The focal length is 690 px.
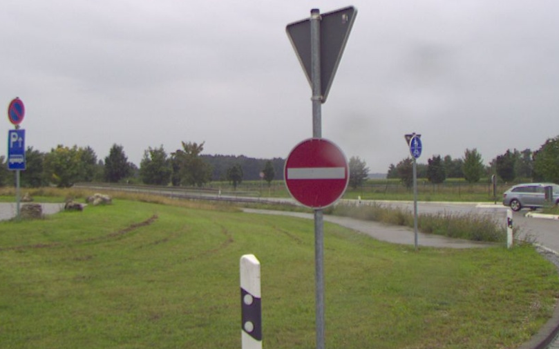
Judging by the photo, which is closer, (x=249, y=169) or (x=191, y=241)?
(x=249, y=169)

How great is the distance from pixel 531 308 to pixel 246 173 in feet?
16.9

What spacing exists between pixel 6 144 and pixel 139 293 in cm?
763

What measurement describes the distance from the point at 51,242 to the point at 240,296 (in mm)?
4880

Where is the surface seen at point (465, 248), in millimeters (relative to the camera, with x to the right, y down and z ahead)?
(4878, 1888, 18626)

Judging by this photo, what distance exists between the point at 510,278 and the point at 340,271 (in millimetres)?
2894

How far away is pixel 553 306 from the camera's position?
367 inches

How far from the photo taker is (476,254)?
17.4 m

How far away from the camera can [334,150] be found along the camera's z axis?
5.88 meters

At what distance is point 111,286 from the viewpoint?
945 centimetres

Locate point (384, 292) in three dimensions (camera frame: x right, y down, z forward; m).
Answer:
(1.58, 1.74, 10.62)

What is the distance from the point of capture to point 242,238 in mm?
17029

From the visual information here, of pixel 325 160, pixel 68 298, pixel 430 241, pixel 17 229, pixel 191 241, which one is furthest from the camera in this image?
pixel 430 241

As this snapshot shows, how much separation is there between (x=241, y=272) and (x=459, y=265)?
508 centimetres

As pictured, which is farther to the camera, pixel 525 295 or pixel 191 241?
pixel 191 241

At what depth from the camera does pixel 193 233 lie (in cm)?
1675

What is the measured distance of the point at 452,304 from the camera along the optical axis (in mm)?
9737

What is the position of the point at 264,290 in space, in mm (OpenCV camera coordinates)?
(-239, 1656, 10175)

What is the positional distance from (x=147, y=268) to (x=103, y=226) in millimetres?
4450

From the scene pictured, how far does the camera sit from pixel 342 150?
586 cm

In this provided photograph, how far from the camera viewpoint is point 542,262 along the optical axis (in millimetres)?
14784

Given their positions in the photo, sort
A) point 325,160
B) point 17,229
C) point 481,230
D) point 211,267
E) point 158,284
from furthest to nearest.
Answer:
point 481,230 → point 17,229 → point 211,267 → point 158,284 → point 325,160

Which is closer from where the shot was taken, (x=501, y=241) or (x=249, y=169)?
(x=249, y=169)
